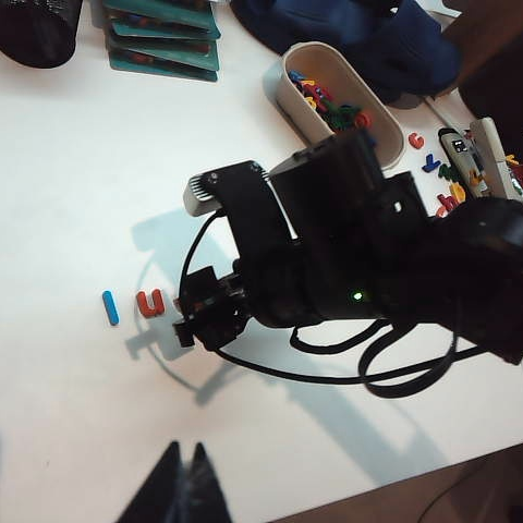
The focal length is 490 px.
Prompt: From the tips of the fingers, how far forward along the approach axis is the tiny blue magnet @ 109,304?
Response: 0.30 meters

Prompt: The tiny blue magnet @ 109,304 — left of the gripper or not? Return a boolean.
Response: true

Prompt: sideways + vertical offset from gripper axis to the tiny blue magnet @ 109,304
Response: 0.10 meters left and 0.16 meters down

